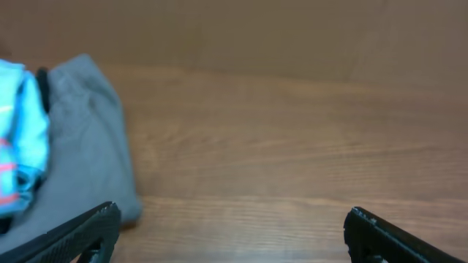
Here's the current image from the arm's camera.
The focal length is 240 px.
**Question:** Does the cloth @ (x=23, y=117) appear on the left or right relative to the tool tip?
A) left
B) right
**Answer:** A

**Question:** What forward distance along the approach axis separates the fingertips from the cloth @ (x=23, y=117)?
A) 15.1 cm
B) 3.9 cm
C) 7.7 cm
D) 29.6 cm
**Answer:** A

